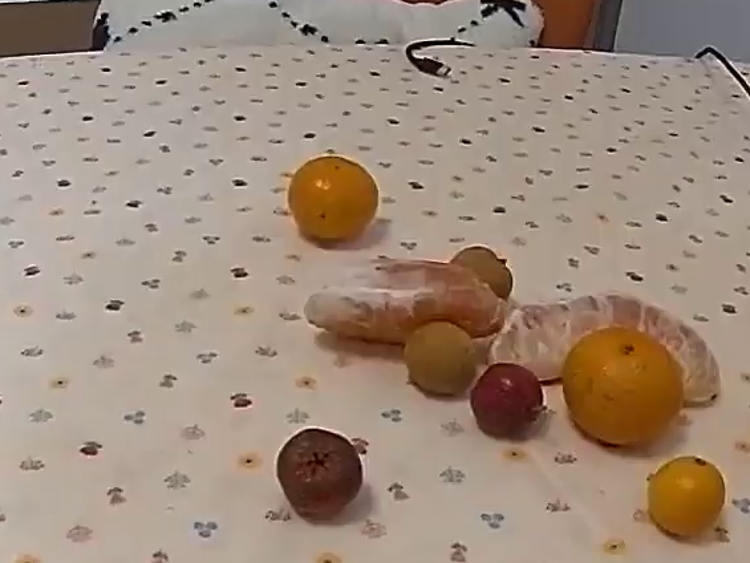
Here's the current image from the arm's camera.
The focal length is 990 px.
Where should a highlight box go to cover the red fruit at (507, 399), left or right? Answer: right
Along the camera's left-right direction, which way would the red fruit at (507, 399) have to move to get closer to the brown fruit at (320, 474): left or right? Answer: left
